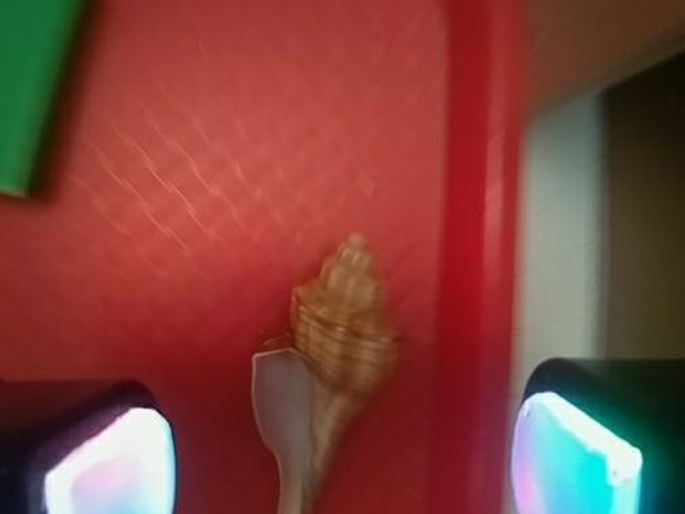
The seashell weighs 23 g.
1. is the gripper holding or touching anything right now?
No, the gripper doesn't appear to be holding anything, with open space between its fingers.
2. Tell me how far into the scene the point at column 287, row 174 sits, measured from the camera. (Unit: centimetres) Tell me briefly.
Around 13.0 centimeters.
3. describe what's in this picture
A blurry view of a red tray with a brown spiral seashell on it, a green object in the top left corner, and two gripper fingers with bright glowing pads at the bottom.
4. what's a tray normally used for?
A tray is normally used for holding or carrying things.
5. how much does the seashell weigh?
23 g
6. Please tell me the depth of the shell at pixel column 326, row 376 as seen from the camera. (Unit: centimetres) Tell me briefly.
Close to 11.8 centimeters.
